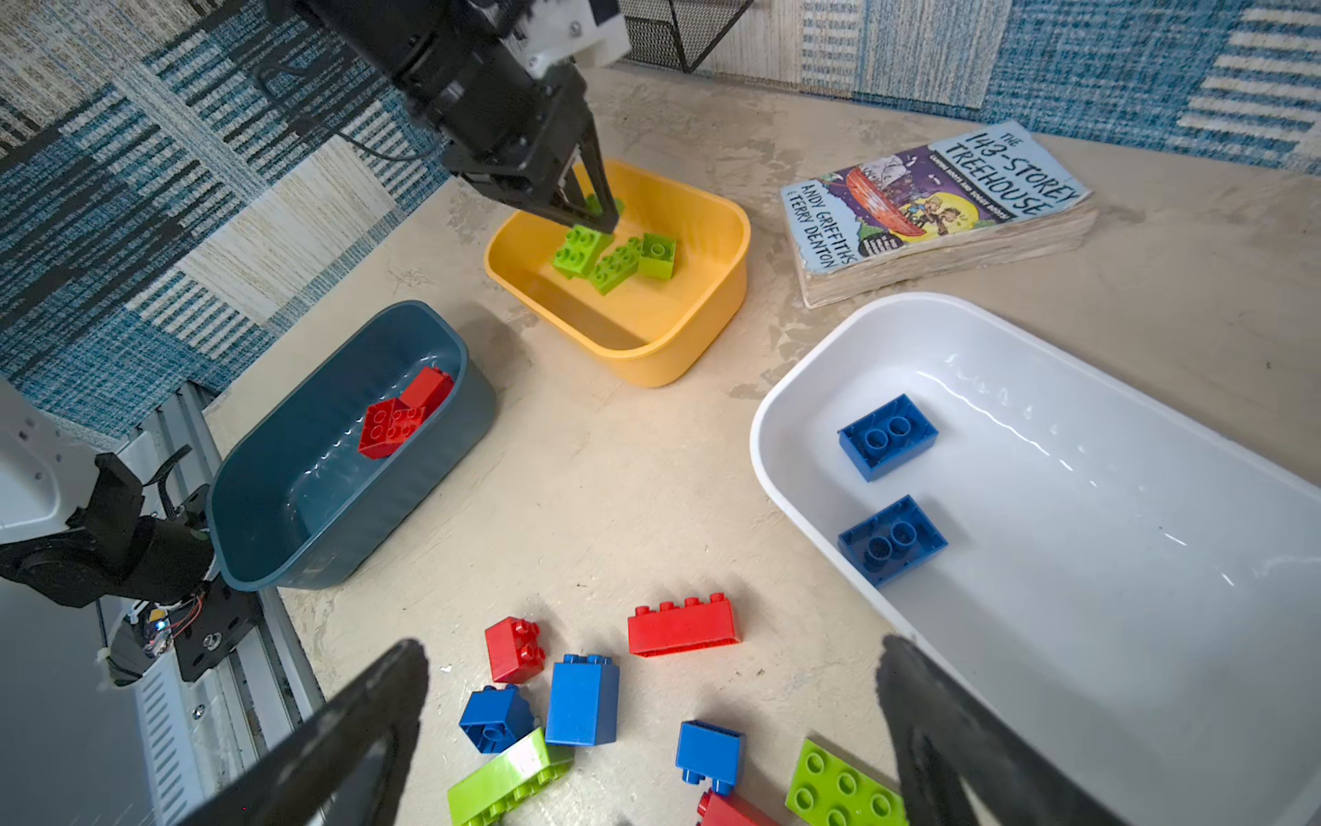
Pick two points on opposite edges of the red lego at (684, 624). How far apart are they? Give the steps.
Real size: about 6.6 cm
Edges: (628, 633), (733, 617)
Size in pixels = sqrt((733 - 628)^2 + (633 - 617)^2) = 106 px
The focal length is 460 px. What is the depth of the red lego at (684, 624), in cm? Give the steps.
Depth = focal length * real size / size in pixels = 460 * 6.6 / 106 = 28.6 cm
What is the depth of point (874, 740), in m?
0.252
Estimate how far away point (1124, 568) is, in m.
0.251
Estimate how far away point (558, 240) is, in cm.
51.5
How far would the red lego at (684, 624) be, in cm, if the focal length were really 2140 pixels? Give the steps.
Depth = focal length * real size / size in pixels = 2140 * 6.6 / 106 = 133.2 cm
